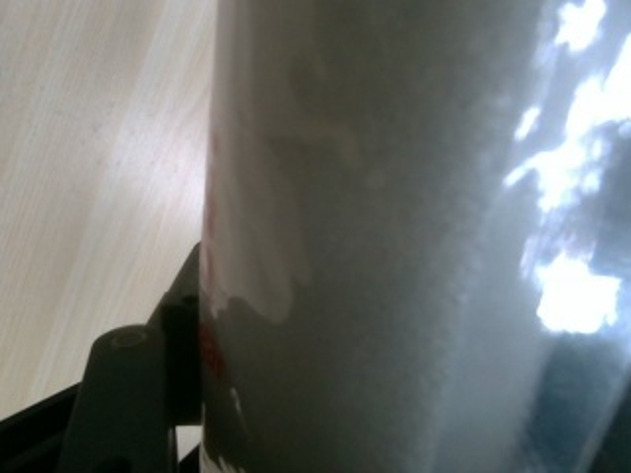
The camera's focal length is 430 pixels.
Of pixel <162, 371> and pixel <95, 123>, the more remote from the camera is pixel <95, 123>.
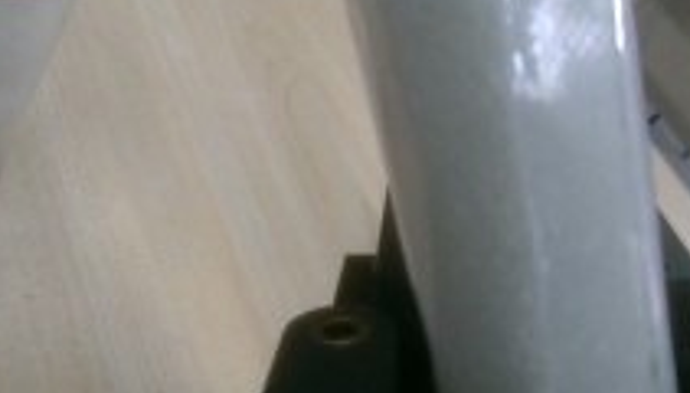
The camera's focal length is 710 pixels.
Of pixel <14, 273> and pixel <282, 237>, the more remote from the camera is pixel <282, 237>.
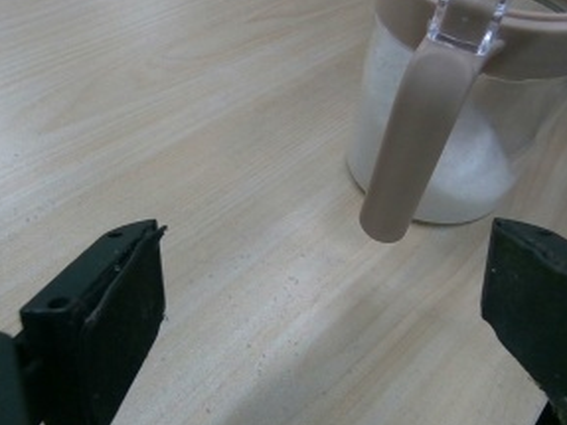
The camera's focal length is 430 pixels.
Of pixel <149, 22> and pixel <538, 42>, the more remote from the camera is pixel <149, 22>.
